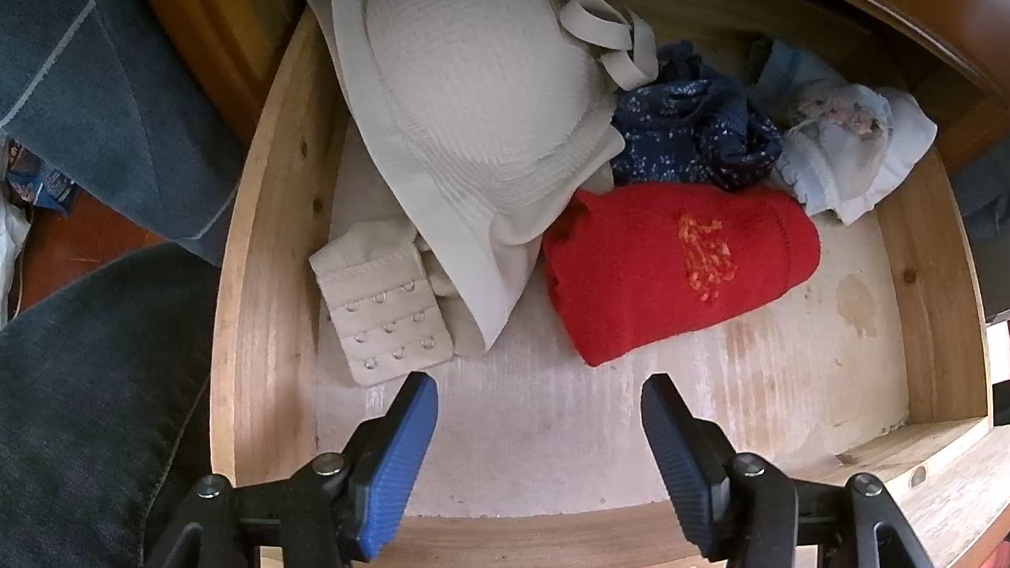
Operator: Any idea how wide the red garment is? Roughly is fine. Answer in a sentence.
Robot: The real-world width of the red garment is close to 6 centimetres.
Operator: Find the real distance, not the image one, between the red garment located at (643, 263) and the wooden drawer located at (539, 562). Roughly is fine. Answer in a sentence.
Robot: The red garment located at (643, 263) and the wooden drawer located at (539, 562) are 11 centimetres apart.
Operator: Tell which is farther away: the wooden drawer located at (539, 562) or the red garment. Answer in a sentence.
Robot: From the camera's viewpoint, the farther of the wooden drawer located at (539, 562) and the red garment is the red garment.
